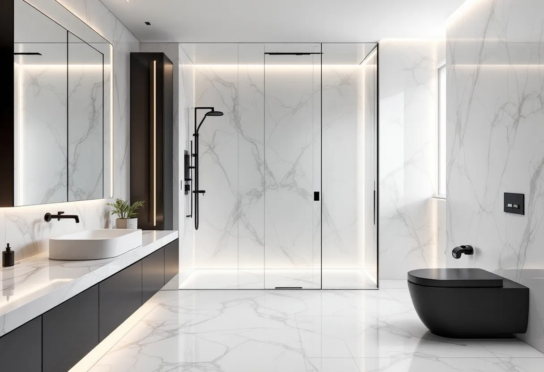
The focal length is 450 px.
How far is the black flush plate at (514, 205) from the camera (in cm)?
307.2
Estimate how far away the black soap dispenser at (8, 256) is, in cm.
231.1
